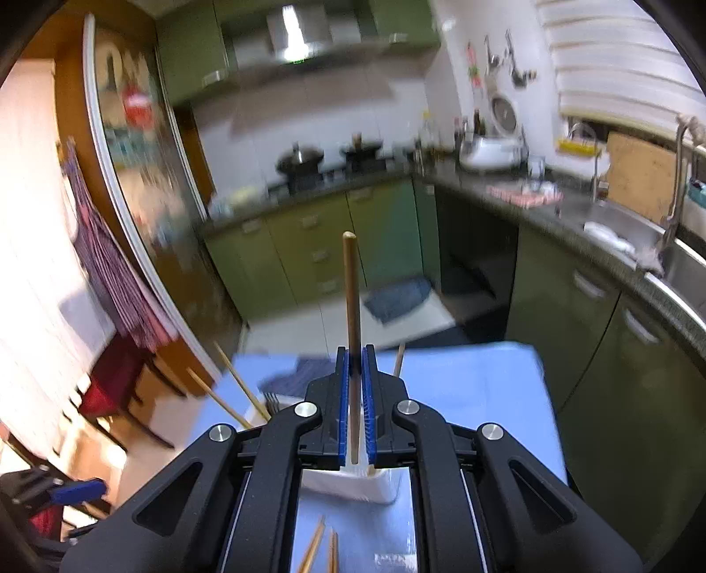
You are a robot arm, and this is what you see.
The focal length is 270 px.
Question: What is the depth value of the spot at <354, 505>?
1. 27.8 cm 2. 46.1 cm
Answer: 1.

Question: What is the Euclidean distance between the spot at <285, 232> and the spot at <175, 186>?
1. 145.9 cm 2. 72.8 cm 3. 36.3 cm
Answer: 2.

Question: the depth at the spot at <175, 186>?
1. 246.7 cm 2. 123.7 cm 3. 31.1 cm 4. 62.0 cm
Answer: 2.

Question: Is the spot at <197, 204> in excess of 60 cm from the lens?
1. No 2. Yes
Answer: 2.

